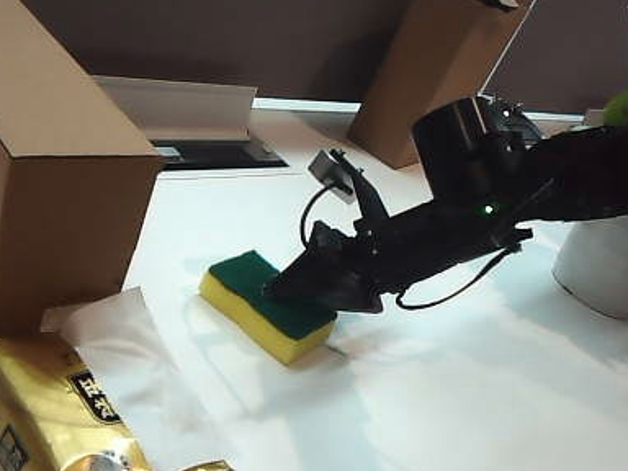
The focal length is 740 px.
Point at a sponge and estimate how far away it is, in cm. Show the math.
Location: (265, 301)
Edges: (214, 265), (317, 346)
Size in pixels = sqrt((317 - 214)^2 + (346 - 265)^2) = 131 px
Real size: about 11.1 cm
Depth = focal length * real size / size in pixels = 740 * 11.1 / 131 = 62.7 cm
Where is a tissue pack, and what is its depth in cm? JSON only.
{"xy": [85, 462], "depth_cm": 37.9}
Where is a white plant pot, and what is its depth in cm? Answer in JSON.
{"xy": [610, 265], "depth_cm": 88.6}
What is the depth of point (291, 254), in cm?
75.7
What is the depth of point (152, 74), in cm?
86.7
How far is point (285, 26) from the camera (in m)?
0.940
